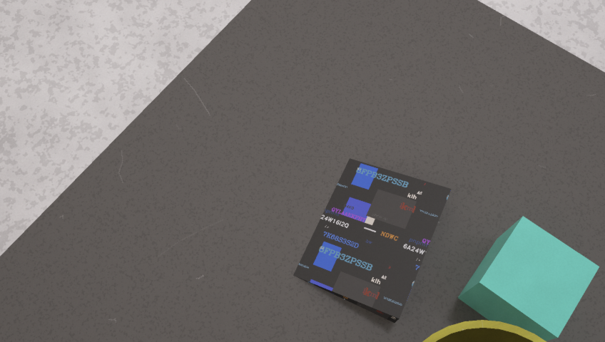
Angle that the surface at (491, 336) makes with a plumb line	9°
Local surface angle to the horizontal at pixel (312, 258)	15°
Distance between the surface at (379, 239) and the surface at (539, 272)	84 millimeters
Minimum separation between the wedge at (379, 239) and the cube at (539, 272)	27 millimeters
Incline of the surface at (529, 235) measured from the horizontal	0°
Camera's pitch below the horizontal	68°
